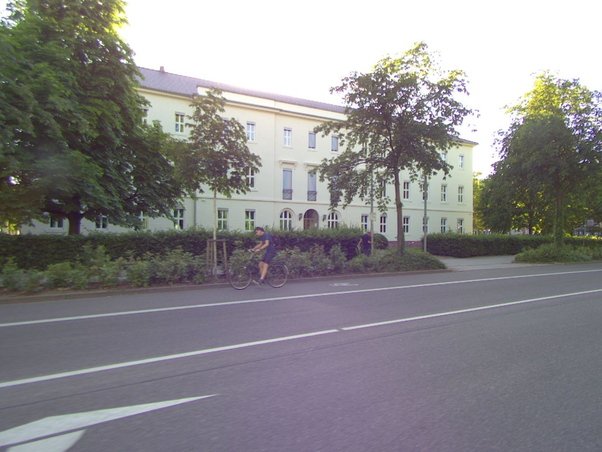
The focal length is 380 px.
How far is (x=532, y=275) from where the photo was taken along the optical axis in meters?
13.5

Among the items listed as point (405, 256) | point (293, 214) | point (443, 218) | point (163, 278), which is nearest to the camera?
point (163, 278)

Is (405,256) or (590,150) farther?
(590,150)

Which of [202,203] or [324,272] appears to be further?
[202,203]

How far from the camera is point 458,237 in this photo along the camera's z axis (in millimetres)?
27256

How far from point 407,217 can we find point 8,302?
1647 inches

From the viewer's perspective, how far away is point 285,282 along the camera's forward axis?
11433 millimetres

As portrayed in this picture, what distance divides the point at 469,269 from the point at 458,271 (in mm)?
1175

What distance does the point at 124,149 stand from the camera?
19539 millimetres

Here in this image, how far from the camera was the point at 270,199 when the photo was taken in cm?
3643

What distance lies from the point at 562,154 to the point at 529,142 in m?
1.81

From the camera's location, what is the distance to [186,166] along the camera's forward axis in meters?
12.5

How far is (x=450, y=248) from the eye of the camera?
27.7 meters

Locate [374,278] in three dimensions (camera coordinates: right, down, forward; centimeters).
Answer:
(256, 174, 1302)

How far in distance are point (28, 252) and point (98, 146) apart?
625 cm

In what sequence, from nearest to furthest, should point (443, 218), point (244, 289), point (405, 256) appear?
1. point (244, 289)
2. point (405, 256)
3. point (443, 218)

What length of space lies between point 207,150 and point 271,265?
14.7 ft

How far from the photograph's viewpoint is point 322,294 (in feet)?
29.4

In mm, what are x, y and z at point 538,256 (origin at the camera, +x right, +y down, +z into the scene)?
(14526, 1822, 22915)

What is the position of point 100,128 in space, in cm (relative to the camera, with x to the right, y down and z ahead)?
(-916, -427, 1719)

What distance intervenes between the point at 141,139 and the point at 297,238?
32.9ft

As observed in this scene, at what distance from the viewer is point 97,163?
17.5 meters
